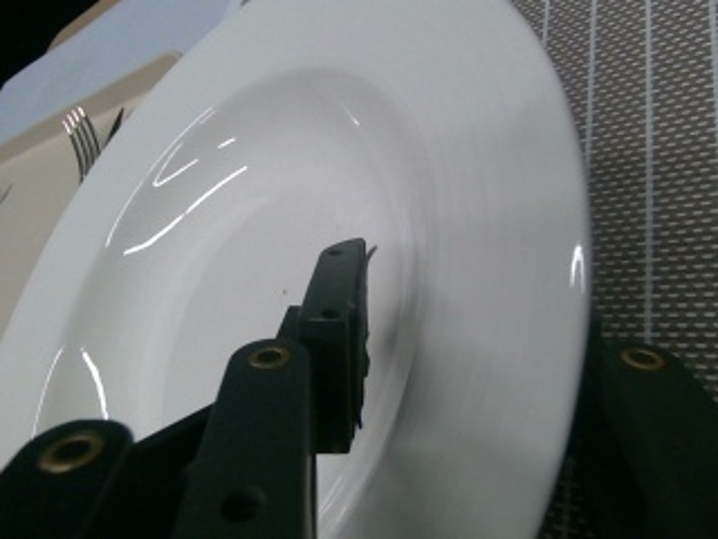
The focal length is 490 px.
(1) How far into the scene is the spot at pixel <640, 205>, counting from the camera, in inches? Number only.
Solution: 3.9
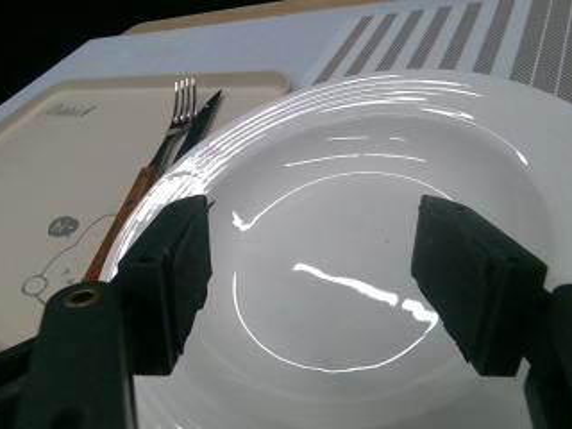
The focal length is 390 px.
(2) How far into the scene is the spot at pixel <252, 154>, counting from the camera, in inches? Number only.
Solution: 8.5
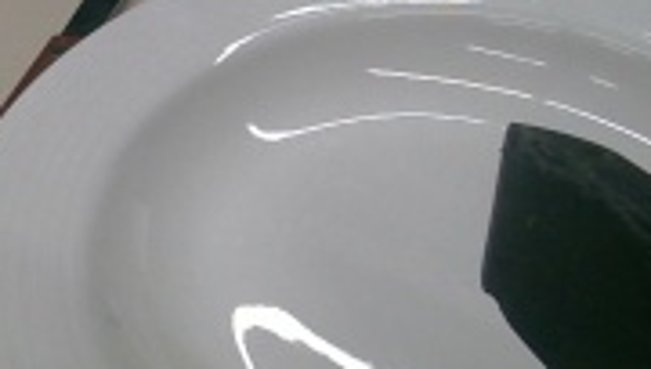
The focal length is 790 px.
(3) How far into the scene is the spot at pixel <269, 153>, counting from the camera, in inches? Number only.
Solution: 8.4
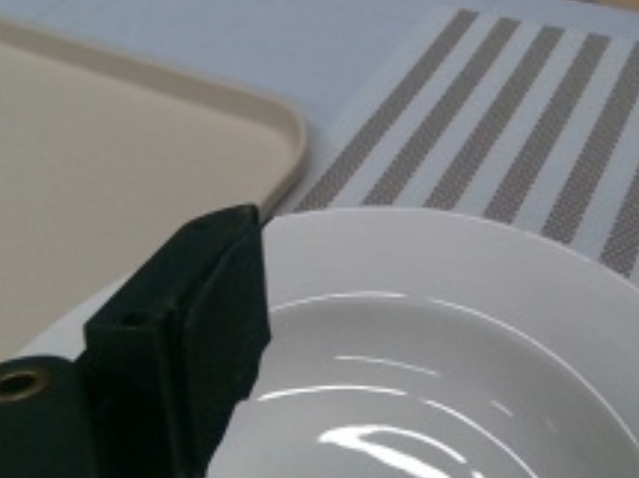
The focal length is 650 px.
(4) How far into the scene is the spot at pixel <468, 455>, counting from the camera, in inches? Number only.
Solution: 6.8
